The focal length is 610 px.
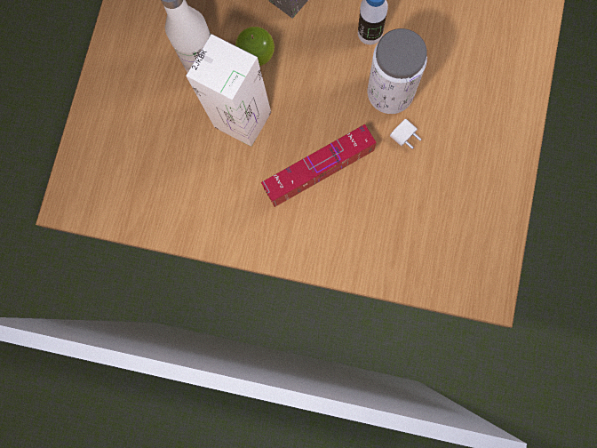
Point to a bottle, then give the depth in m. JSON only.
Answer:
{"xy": [185, 30], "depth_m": 0.861}

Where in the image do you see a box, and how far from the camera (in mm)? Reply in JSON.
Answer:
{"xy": [319, 165], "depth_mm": 940}

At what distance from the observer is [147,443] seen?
1756 mm

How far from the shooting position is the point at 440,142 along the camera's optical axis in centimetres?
98.5

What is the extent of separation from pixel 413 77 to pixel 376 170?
175 mm

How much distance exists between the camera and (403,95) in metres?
0.917

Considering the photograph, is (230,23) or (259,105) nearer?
(259,105)

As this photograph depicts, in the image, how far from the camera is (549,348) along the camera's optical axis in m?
1.749

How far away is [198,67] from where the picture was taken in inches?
31.56

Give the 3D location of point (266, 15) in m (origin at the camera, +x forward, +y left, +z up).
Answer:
(1.037, 0.055, 0.356)

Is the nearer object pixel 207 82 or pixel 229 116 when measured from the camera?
pixel 207 82

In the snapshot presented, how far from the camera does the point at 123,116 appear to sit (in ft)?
3.337

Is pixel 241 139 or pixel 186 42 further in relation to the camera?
pixel 241 139

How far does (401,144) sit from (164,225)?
0.403 meters

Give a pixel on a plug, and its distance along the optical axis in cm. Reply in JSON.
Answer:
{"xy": [404, 133], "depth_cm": 97.6}

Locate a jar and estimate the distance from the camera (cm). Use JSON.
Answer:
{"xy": [396, 70], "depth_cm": 84.8}

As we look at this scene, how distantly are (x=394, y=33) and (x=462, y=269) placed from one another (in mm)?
376

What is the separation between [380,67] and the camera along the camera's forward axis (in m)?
0.858

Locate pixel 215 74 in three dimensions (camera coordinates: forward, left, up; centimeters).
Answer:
(79.9, 10.9, 19.7)

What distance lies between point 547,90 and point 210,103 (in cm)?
55.5

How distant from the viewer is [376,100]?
96.5 cm
